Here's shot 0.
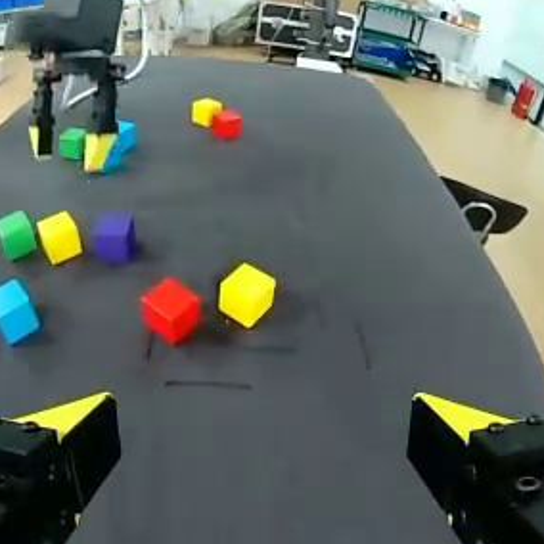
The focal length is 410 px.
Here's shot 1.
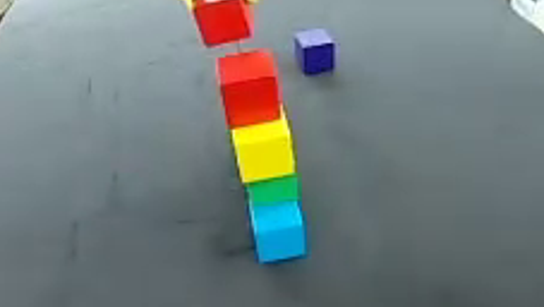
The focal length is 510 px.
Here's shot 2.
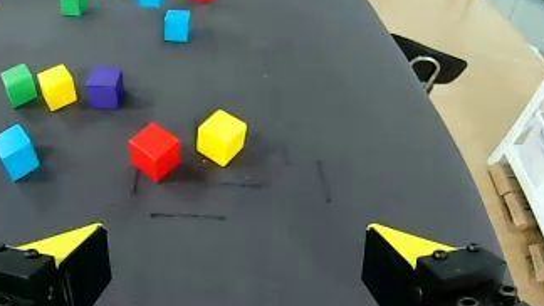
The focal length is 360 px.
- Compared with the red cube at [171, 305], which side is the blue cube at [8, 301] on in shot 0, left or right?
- Left.
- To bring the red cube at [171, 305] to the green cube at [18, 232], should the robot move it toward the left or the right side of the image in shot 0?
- Left.
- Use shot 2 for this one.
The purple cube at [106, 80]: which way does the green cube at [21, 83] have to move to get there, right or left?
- Right.
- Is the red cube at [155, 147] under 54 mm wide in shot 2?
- Yes.
